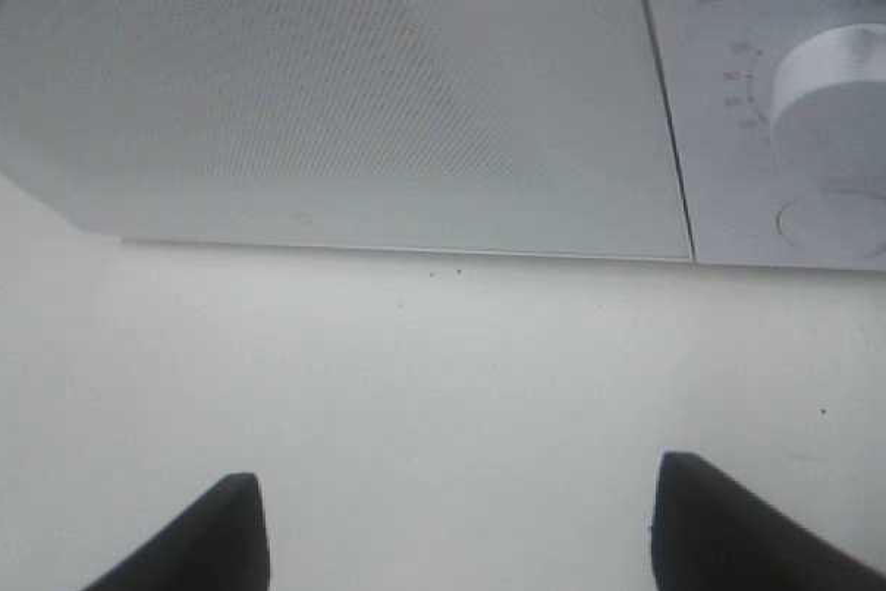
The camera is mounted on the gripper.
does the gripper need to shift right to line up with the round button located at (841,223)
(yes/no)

yes

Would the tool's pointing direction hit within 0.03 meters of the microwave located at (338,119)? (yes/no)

no

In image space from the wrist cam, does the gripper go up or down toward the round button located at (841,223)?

To point right at the round button located at (841,223), the image-frame shift for the gripper is up.

